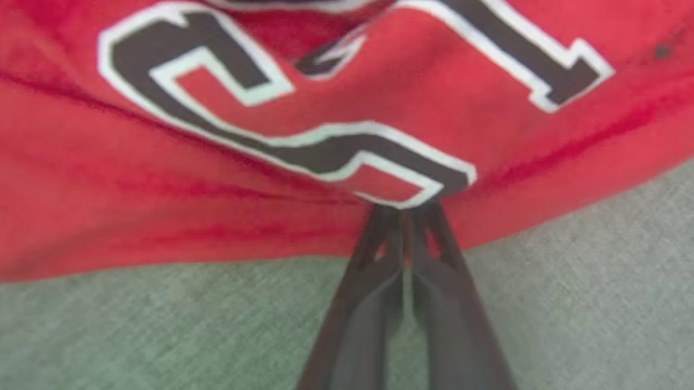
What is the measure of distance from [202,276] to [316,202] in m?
0.029

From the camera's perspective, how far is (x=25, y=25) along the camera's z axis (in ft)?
0.274

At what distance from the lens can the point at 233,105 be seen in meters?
0.077

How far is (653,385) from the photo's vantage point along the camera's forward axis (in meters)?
0.108

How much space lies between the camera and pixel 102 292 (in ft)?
0.333

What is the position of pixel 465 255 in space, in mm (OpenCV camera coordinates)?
(28, 15, 103)

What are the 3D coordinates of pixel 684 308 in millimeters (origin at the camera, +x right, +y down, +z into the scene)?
(94, 33, 107)

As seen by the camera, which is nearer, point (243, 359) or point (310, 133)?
point (310, 133)

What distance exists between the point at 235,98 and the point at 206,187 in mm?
27

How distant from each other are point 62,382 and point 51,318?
1.4 centimetres

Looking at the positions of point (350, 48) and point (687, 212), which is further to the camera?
point (687, 212)

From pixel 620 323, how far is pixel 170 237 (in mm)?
113

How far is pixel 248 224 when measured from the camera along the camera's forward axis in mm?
100

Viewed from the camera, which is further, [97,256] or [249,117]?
[97,256]

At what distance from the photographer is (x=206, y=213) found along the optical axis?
3.88 inches

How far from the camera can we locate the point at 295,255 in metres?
0.101

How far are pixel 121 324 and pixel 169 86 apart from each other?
5.5 cm

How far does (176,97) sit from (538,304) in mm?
93

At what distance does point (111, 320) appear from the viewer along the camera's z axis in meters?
0.102

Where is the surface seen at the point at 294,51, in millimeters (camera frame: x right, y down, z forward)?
(-10, -28, 87)

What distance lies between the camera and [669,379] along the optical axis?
10.8cm
